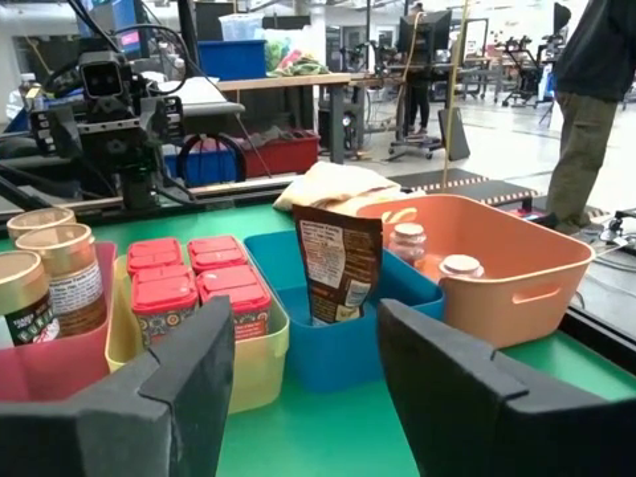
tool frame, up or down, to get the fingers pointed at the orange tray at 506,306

Down

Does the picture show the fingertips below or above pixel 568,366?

Above

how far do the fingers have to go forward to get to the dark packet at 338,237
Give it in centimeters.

24.4 cm

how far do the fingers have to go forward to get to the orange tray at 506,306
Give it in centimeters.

19.4 cm

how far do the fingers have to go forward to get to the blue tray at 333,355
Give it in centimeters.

16.6 cm

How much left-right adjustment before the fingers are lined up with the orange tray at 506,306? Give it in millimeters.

Right 174 mm

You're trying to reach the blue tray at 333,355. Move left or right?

Right

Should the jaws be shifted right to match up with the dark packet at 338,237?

Yes

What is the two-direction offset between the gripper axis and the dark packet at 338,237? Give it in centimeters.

Right 5.0 cm; down 6.9 cm

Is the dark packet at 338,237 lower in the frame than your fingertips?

No

